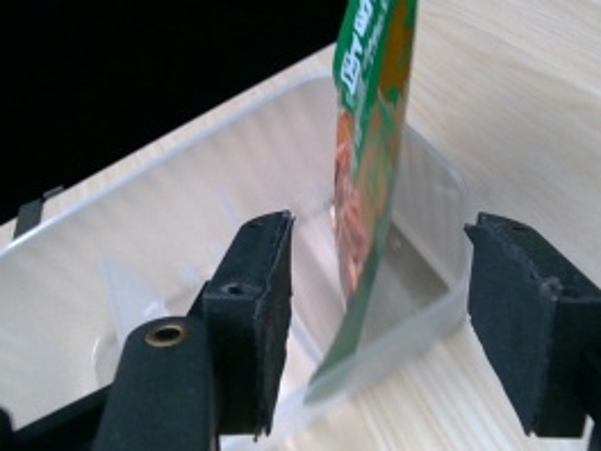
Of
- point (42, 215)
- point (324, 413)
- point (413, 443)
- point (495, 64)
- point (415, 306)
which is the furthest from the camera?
point (42, 215)

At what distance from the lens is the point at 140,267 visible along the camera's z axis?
31.4 centimetres

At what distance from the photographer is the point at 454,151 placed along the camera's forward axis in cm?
33.7

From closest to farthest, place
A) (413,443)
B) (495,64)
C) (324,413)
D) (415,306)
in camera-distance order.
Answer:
1. (413,443)
2. (324,413)
3. (415,306)
4. (495,64)

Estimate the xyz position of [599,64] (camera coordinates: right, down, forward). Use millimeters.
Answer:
(217, -116, 340)

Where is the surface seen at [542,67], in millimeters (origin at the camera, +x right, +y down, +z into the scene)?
(183, -119, 357)

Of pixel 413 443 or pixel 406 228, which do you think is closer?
pixel 413 443

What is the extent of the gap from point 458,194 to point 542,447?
12.0cm

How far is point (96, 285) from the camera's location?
310 mm

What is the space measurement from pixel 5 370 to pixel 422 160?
0.234 meters

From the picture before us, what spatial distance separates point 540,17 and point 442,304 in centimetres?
30.2

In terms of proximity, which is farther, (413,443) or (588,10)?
(588,10)

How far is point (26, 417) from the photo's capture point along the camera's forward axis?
254 mm

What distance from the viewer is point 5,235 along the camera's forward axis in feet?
1.445

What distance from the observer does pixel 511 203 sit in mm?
297

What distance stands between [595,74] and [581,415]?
344 mm

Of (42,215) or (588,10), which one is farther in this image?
(42,215)

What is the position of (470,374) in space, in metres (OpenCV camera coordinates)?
(0.086, 0.075, 0.246)

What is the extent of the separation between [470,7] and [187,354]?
0.453 meters

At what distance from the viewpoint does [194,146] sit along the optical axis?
11.08 inches

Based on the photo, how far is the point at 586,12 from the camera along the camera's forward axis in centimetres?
37.8

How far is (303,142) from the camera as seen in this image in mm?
309

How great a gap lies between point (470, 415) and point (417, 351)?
41 mm
